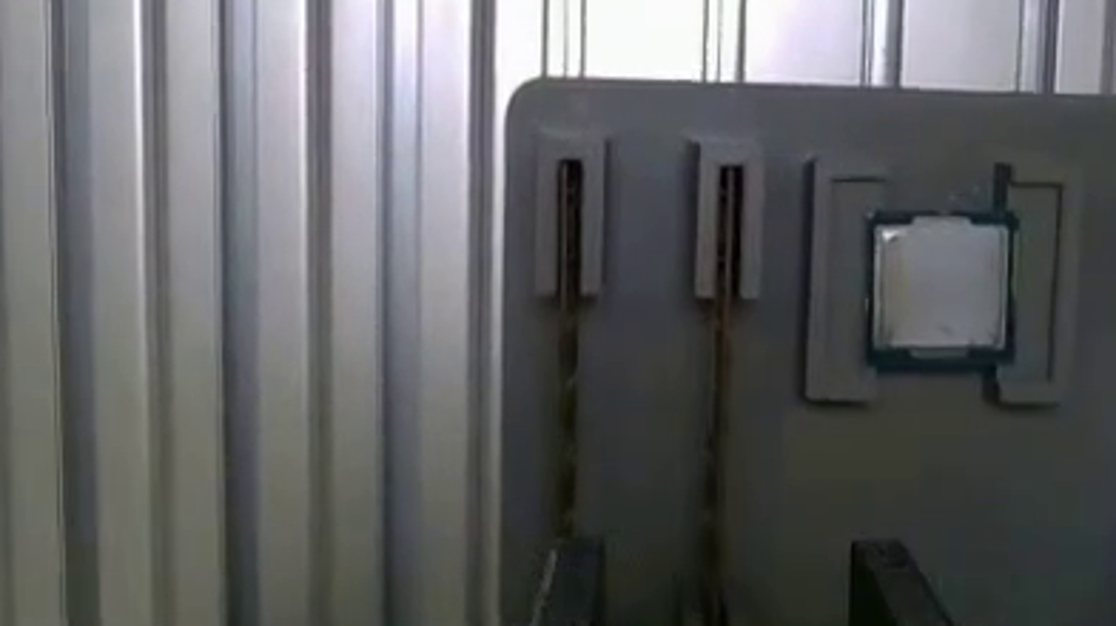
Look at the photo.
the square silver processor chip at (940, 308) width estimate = 3.3 cm
